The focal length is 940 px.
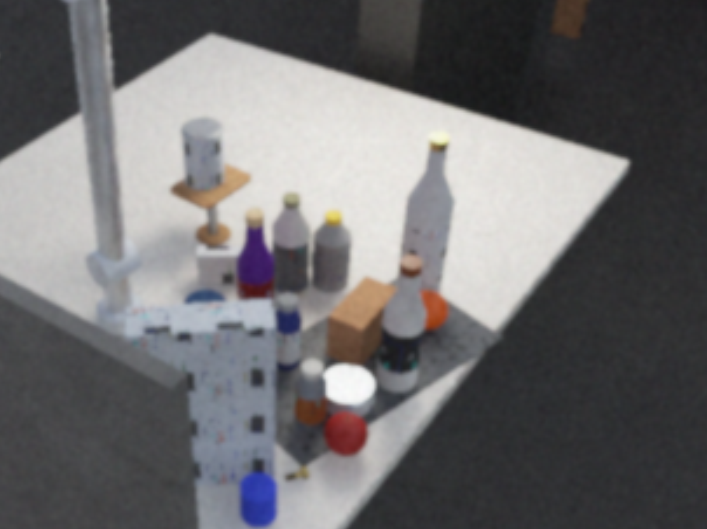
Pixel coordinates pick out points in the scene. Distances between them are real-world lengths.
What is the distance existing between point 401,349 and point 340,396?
113 mm

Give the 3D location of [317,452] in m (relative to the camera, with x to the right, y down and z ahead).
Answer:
(-0.051, 0.272, 1.349)

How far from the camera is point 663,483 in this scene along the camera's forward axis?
2.391 metres

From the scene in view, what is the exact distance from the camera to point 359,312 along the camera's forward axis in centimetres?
146.5

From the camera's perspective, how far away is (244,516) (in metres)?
1.236

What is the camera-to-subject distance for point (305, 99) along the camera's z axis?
215.5cm

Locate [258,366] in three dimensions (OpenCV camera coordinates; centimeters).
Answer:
(-11.7, 12.6, 115.6)

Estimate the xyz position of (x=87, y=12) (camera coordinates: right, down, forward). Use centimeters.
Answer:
(-33.4, -31.9, 116.6)

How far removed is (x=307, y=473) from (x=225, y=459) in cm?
12.0

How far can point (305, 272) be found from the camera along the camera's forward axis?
1.587 m

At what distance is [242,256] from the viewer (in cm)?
144.6

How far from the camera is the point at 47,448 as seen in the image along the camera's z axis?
0.889 metres

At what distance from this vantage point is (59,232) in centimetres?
172.3

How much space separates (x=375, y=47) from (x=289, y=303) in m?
1.051

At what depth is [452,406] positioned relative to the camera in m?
2.540
